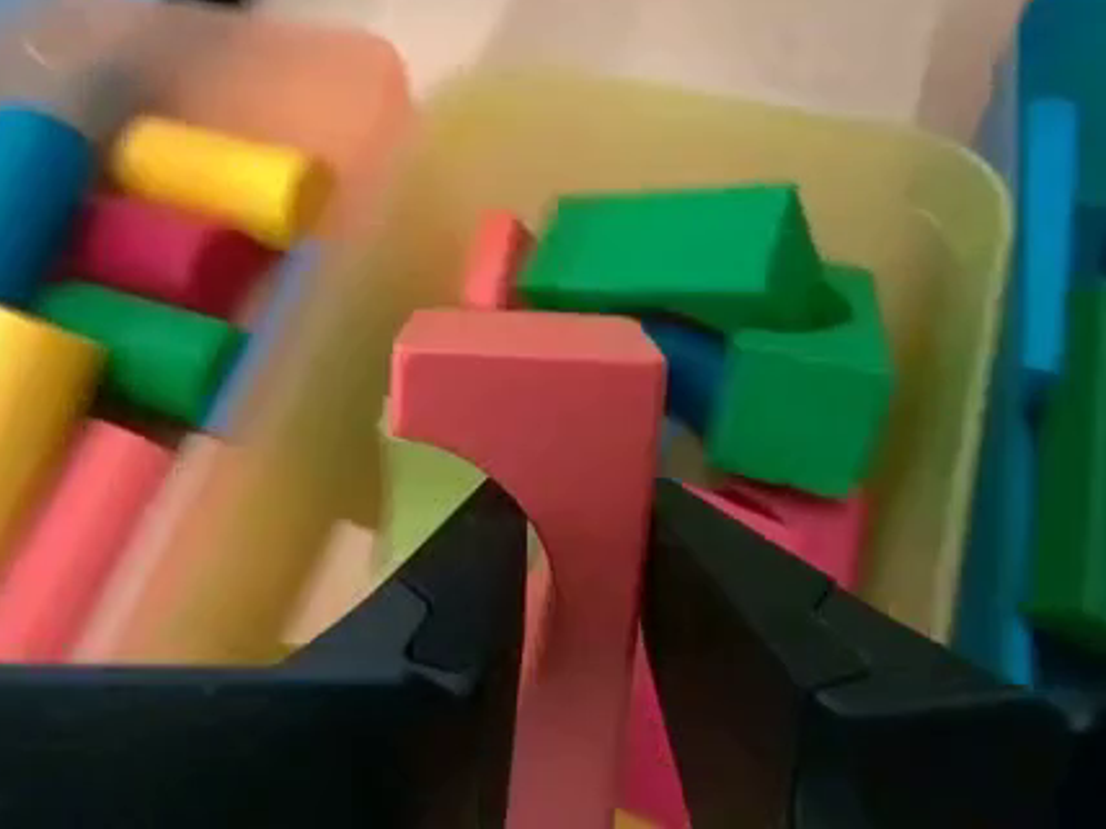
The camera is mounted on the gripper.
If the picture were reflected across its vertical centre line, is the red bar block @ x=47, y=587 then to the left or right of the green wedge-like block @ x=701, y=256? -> right
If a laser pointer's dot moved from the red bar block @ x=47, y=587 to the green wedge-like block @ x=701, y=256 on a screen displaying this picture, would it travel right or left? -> right
